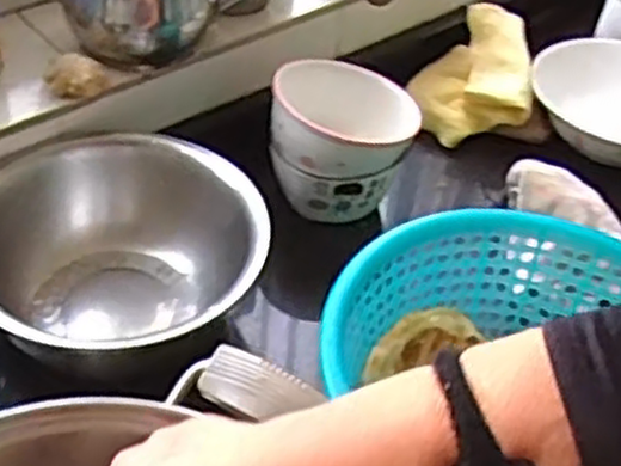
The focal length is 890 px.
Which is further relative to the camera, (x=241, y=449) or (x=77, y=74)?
(x=77, y=74)

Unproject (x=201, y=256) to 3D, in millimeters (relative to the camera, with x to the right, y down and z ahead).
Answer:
(-84, 18, 682)

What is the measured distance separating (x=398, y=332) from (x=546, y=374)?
27.3 centimetres

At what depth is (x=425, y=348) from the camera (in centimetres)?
63.3

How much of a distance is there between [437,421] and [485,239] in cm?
30.8

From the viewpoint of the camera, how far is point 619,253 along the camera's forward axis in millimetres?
640

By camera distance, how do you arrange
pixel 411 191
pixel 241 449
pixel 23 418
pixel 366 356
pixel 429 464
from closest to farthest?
pixel 429 464 < pixel 241 449 < pixel 23 418 < pixel 366 356 < pixel 411 191

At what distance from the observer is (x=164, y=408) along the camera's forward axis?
48.7 centimetres

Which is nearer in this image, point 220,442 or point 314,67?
point 220,442

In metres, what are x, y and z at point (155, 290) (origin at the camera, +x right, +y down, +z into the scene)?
(-0.123, 0.046, 0.709)

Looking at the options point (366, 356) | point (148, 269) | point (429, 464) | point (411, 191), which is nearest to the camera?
point (429, 464)

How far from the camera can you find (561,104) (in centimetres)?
87.2

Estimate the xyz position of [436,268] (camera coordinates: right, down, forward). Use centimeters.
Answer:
(9.1, 2.5, 66.2)

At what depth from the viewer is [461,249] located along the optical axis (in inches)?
26.00

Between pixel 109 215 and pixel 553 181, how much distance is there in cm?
36.6

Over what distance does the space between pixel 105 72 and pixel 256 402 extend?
11.58 inches

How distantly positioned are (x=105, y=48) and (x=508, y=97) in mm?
379

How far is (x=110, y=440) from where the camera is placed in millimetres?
489

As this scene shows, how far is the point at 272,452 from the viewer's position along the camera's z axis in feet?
1.299

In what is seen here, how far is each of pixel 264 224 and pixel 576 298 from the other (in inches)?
9.46

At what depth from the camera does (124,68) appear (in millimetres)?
688

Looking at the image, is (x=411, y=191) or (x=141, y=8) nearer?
(x=141, y=8)

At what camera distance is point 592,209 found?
0.754m
